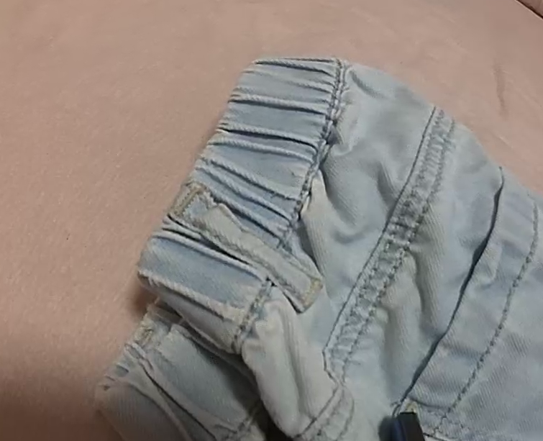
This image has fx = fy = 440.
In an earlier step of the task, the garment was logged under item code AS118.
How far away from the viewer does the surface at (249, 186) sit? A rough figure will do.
5 inches
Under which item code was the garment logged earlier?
Item code AS118.
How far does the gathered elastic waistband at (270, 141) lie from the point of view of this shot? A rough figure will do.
5 inches
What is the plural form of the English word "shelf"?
The plural form of "shelf" is "shelves".
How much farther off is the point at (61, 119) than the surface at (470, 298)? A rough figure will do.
1 inch
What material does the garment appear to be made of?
The garment appears to be made of denim.
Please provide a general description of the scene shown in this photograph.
A light blue garment with a gathered edge, a belt loop and visible stitched seams lies on a plain pinkish surface. Part of a dark object is visible at the bottom edge of the photograph.
